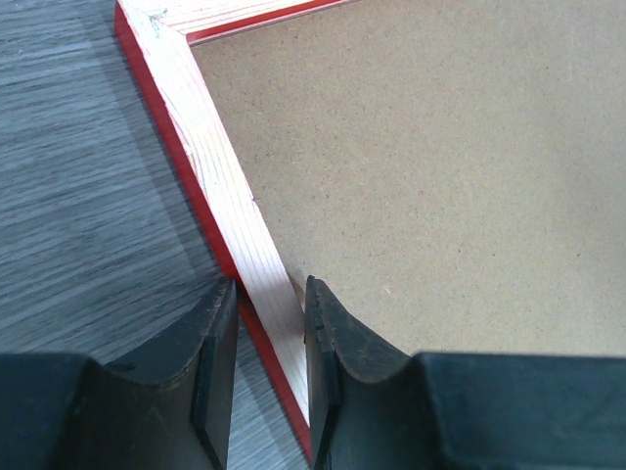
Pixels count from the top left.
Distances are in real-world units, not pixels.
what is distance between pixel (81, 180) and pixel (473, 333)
6.8 in
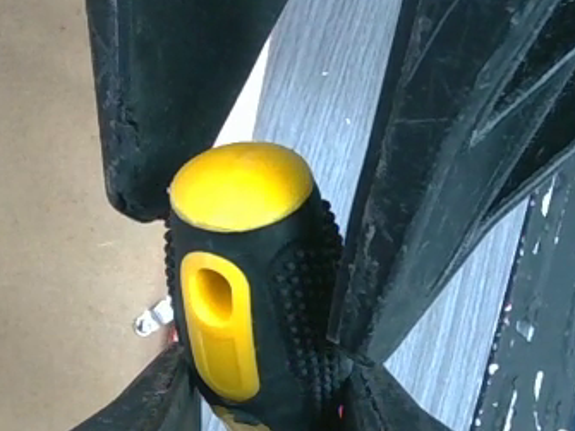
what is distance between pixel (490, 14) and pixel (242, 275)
1.8 in
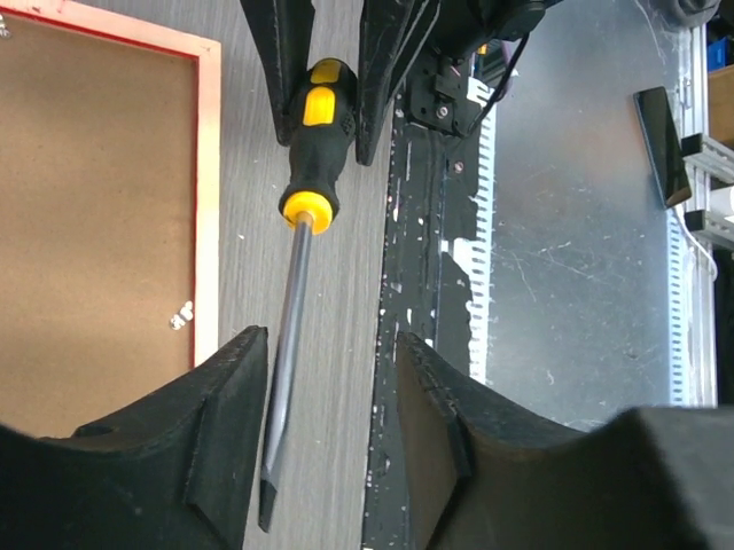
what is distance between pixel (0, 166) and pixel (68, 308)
3.6 in
